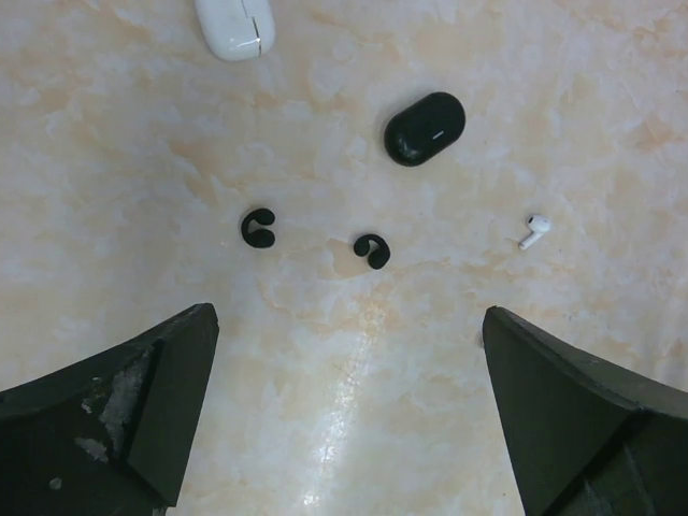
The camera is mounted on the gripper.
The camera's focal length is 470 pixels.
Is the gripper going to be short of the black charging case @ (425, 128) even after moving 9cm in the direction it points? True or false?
true
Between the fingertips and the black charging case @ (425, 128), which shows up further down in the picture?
The fingertips are further down in the picture.
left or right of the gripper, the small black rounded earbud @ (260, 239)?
From the hand's current position, the small black rounded earbud @ (260, 239) is to the left.
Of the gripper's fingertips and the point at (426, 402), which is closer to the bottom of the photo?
The point at (426, 402) is closer to the bottom edge than the gripper's fingertips.
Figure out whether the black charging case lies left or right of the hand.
Measured against the claw, the black charging case lies right.
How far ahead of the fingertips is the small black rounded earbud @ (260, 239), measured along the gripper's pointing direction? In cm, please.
Counting only the direction the gripper points, the small black rounded earbud @ (260, 239) is ahead of the jaw tips by 12.8cm.
